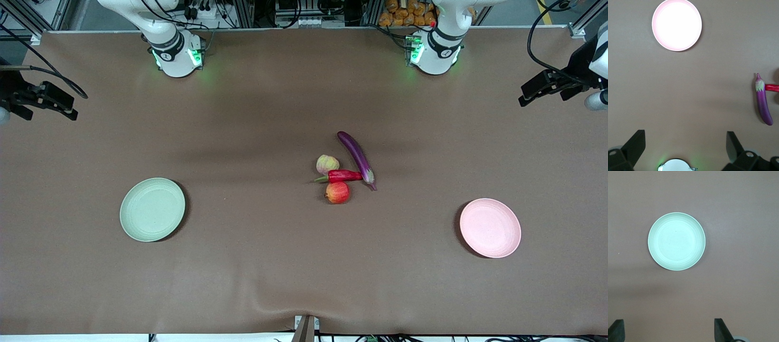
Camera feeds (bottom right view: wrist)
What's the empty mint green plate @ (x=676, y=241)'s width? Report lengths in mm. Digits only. 227
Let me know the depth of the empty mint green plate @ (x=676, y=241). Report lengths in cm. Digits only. 61.5
